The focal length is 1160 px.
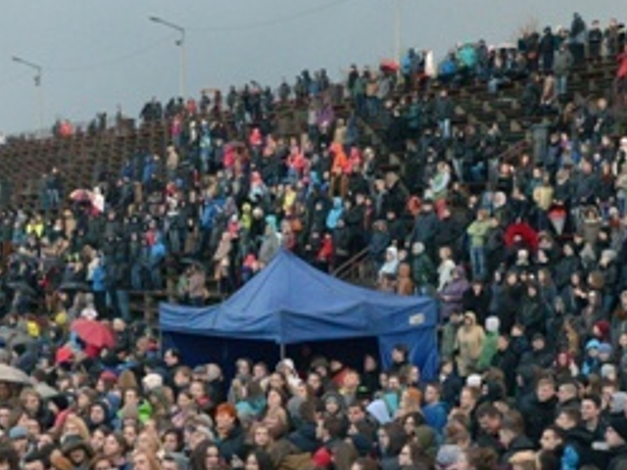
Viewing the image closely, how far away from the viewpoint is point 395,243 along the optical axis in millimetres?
20259

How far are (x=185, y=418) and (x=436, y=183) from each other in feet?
35.9

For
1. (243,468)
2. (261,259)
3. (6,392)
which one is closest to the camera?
(243,468)

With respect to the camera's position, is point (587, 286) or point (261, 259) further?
point (261, 259)

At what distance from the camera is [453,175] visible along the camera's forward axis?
21561 millimetres

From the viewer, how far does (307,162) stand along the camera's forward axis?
995 inches

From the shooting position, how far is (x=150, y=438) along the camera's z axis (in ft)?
32.0

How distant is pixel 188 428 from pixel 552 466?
329cm

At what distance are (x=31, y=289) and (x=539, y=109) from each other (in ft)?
37.8

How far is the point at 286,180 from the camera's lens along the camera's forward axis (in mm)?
25185

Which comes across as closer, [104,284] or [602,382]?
[602,382]

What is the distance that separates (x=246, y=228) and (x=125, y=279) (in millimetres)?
2855

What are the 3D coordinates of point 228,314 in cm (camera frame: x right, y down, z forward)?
(-119, 113, 1634)

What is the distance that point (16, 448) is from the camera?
9247mm

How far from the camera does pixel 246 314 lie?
16.0 m

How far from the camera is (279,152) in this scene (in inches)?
1056

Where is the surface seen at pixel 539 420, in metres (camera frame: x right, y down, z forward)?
(2.27, 1.86, 11.46)

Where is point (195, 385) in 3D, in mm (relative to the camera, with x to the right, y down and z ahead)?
(-1360, 1746, 13385)

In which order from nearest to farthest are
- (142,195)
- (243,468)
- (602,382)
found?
(243,468)
(602,382)
(142,195)

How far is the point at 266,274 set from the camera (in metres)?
16.4

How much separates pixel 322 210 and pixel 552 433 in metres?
13.4

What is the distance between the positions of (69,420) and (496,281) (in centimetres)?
801

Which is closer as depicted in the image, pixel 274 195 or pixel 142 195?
pixel 274 195
